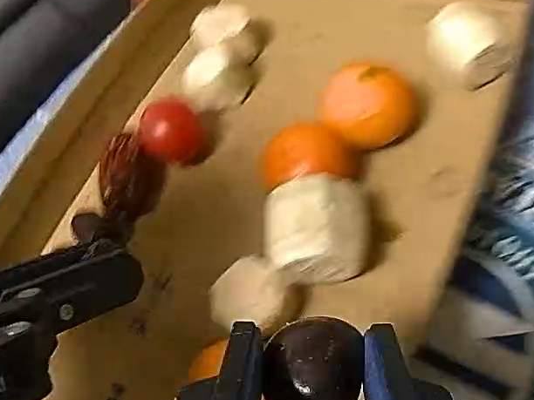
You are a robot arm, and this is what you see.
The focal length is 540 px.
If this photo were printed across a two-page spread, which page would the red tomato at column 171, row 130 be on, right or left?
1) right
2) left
2
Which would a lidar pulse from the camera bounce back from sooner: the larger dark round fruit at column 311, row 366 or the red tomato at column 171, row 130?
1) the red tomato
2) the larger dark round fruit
2
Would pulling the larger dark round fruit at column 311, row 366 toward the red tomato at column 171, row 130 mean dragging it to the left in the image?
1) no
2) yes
2
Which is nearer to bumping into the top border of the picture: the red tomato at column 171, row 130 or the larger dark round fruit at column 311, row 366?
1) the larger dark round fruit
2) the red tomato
2
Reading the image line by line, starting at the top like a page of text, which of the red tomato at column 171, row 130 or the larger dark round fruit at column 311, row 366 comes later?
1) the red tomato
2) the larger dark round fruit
2
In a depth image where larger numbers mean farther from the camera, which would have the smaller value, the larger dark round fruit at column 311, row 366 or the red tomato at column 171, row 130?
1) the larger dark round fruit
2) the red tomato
1
